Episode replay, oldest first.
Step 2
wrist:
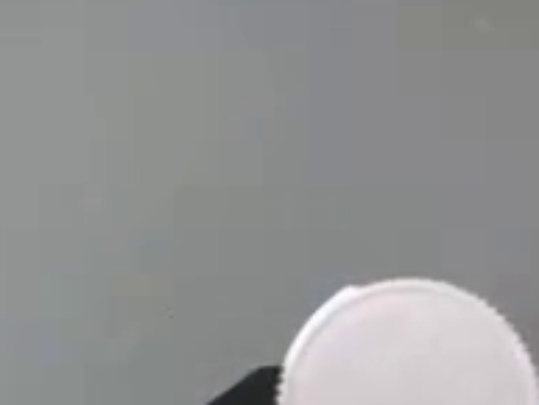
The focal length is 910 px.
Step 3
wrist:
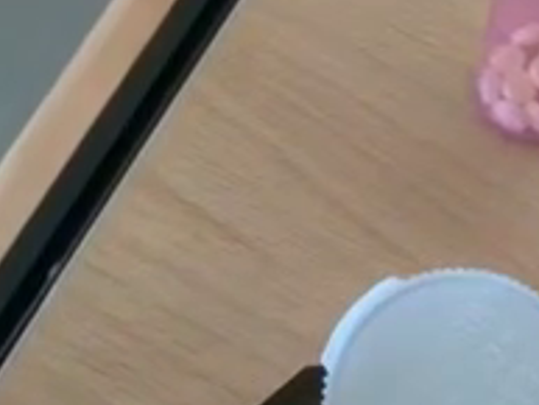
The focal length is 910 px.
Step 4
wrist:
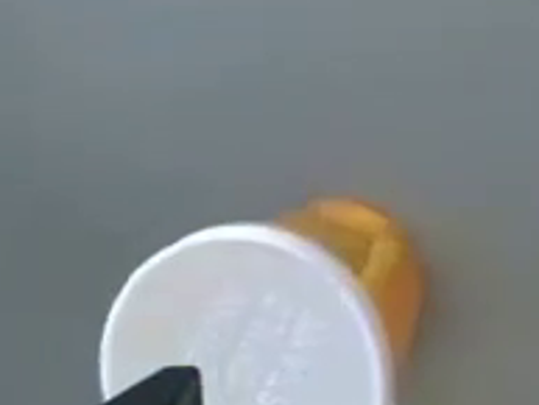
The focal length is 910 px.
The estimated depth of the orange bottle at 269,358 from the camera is 14 cm.
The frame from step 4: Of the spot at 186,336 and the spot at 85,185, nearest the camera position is the spot at 186,336.
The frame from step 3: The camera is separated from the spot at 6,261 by 18 cm.
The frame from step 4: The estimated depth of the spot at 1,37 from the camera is 21 cm.
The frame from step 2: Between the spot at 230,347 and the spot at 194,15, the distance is 6 cm.
